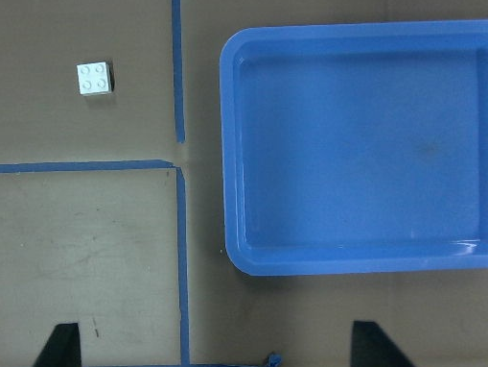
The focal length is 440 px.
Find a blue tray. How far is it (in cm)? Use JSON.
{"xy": [355, 124], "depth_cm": 50.2}
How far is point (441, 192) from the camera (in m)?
0.504
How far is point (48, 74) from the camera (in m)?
0.506
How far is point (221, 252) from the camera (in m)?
0.511
